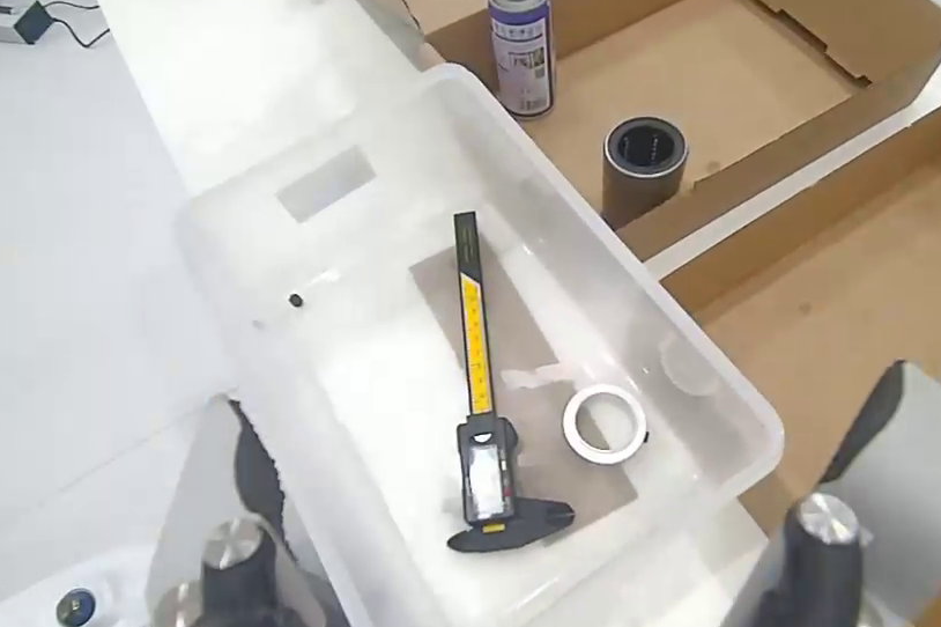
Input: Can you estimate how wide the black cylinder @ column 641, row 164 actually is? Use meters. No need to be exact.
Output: 0.05
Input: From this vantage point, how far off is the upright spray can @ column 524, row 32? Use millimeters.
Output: 370
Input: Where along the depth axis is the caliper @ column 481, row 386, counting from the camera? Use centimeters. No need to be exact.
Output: 35
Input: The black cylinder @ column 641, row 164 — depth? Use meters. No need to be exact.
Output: 0.36
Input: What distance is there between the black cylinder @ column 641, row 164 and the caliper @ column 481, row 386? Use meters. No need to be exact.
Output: 0.18
